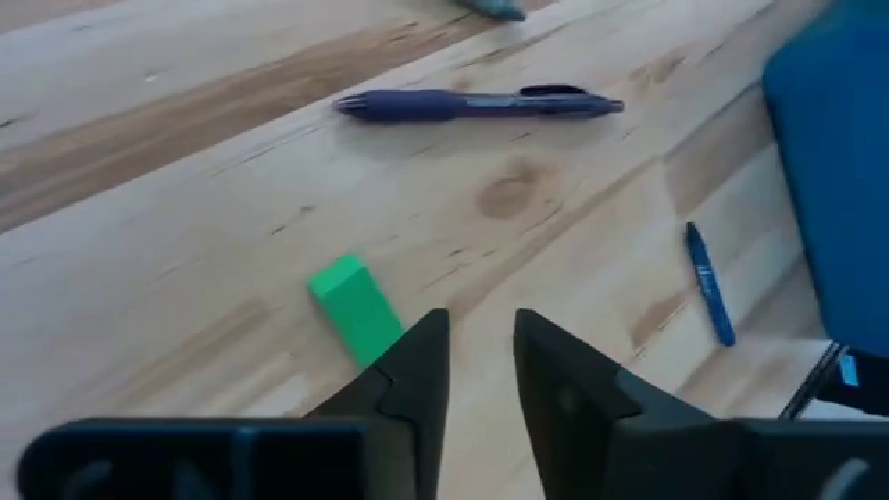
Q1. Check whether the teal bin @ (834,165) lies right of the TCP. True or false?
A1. True

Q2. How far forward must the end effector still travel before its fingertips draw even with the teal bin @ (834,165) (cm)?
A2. 19.2

